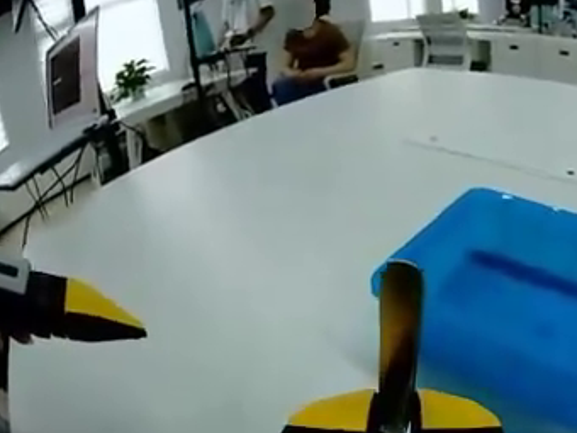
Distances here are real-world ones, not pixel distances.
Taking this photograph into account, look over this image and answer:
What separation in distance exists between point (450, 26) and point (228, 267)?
262.0 centimetres

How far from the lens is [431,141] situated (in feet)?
1.504

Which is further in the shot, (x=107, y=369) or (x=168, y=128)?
(x=168, y=128)

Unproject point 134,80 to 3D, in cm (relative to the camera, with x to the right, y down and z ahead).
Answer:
(-142.4, -114.4, 280.6)

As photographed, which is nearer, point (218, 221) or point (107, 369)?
point (107, 369)

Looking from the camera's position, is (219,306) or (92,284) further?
(92,284)

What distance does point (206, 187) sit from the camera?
50.3 centimetres

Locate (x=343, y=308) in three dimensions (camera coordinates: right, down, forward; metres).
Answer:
(0.037, 0.064, 0.243)

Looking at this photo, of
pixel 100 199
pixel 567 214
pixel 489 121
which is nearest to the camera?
pixel 567 214

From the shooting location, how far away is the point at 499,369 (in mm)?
141

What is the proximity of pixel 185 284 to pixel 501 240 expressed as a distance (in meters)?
0.269

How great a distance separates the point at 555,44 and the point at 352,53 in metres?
1.360

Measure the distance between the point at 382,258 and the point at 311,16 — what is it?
186.7 cm

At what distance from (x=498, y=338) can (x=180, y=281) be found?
0.271 meters

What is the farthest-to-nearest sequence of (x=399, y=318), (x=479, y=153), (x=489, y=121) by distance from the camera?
(x=489, y=121)
(x=479, y=153)
(x=399, y=318)

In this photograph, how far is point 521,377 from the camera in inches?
5.14

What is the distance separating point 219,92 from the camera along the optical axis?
2.002 metres

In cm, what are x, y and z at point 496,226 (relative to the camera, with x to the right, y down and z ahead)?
(14.6, 0.8, 22.3)

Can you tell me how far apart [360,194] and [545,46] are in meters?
2.311

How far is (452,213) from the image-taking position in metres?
0.216

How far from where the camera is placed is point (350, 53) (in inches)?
72.07

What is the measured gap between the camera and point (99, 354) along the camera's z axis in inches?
10.37

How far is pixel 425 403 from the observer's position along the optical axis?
0.085m
